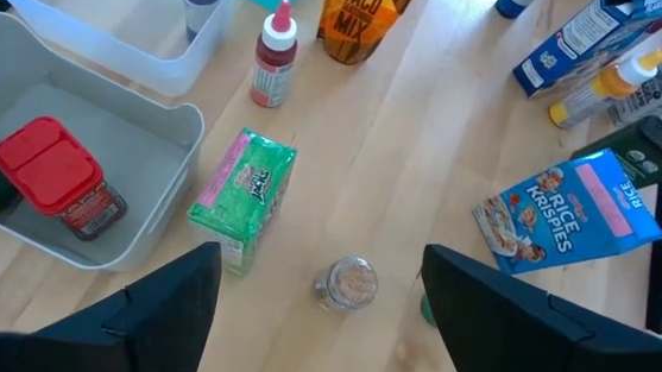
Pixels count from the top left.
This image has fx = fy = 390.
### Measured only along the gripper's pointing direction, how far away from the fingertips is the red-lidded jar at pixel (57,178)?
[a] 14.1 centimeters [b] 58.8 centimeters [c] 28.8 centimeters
a

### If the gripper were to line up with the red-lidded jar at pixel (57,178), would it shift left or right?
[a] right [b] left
b

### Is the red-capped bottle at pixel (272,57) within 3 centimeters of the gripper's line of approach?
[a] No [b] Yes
a

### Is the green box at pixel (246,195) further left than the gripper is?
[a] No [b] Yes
b

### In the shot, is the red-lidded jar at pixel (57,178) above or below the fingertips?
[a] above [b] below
a

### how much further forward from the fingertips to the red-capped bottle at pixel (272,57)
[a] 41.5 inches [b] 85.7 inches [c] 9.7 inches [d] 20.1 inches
c

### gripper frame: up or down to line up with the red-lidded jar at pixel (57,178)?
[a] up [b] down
b

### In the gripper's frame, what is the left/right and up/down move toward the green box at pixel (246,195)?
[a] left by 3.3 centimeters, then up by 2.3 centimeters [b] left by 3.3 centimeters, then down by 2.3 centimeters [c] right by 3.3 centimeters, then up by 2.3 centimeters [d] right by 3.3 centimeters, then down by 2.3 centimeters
b

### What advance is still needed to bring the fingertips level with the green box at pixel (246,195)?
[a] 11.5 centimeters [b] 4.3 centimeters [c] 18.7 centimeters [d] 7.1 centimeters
a

